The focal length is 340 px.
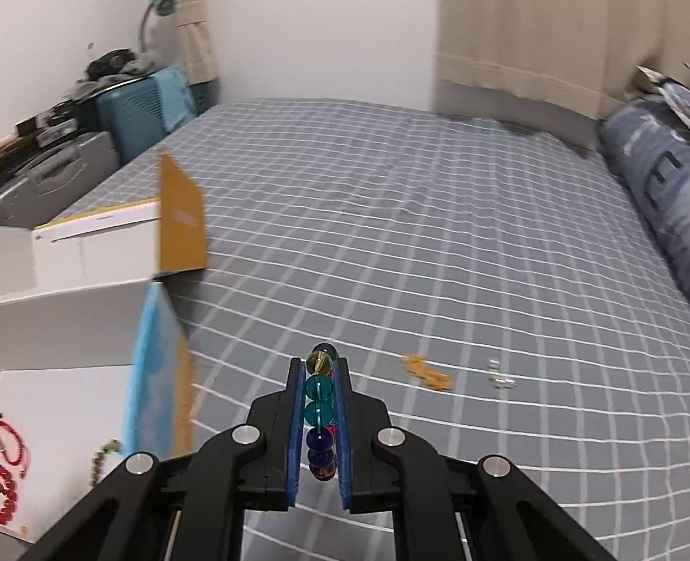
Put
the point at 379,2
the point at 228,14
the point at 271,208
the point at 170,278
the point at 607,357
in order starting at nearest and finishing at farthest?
1. the point at 607,357
2. the point at 170,278
3. the point at 271,208
4. the point at 379,2
5. the point at 228,14

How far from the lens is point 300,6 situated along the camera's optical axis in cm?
87.7

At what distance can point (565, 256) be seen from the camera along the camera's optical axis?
53.0cm

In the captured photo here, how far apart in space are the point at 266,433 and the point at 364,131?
0.962m

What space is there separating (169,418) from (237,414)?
0.077 meters

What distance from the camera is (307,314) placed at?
408mm

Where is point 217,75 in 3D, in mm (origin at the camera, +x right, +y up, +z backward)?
(-491, 821, -1111)

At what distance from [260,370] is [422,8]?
1.091m

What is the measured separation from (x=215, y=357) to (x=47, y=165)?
82.7 centimetres

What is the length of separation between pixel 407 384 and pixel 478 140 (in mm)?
809

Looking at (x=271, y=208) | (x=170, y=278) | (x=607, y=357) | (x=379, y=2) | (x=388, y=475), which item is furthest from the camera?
(x=379, y=2)

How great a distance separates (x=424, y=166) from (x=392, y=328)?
1.734 feet

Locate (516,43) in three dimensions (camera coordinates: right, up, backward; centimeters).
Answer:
(49.0, 65.4, -68.9)

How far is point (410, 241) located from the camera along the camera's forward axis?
544mm

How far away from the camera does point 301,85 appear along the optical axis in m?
1.076

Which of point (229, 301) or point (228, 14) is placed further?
point (228, 14)

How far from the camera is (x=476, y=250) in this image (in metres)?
0.534

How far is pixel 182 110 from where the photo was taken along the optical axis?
1.034m

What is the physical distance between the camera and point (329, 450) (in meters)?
0.107

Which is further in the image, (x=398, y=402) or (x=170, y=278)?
(x=170, y=278)

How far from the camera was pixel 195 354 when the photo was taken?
349mm

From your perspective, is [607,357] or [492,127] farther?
[492,127]

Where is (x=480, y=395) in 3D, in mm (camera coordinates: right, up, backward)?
(141, -118, -320)
